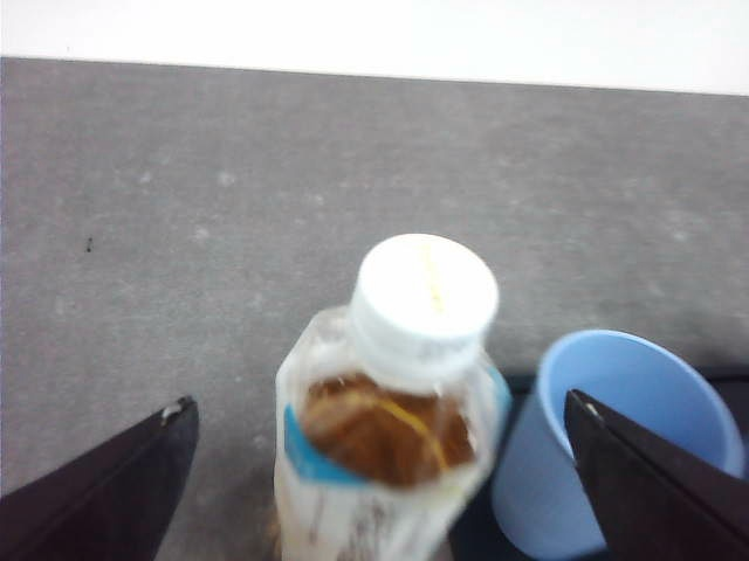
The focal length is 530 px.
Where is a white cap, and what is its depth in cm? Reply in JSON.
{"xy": [425, 296], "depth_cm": 11.3}
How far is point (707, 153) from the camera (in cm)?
61.6
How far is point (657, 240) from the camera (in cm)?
49.1
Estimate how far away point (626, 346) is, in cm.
24.8
